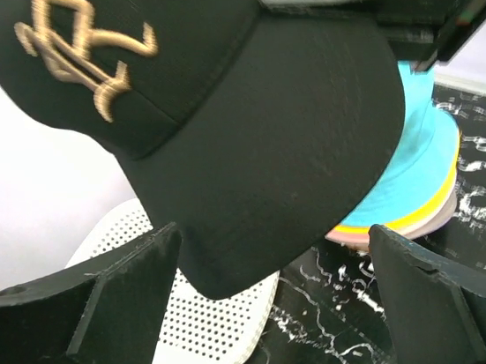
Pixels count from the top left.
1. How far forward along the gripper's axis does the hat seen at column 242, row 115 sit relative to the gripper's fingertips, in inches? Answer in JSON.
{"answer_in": 1.2}
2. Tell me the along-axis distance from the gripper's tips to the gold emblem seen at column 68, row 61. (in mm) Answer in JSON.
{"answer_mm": 41}
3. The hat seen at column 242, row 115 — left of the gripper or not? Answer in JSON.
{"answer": true}
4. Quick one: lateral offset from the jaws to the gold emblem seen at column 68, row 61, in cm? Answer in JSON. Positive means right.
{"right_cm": -8.1}
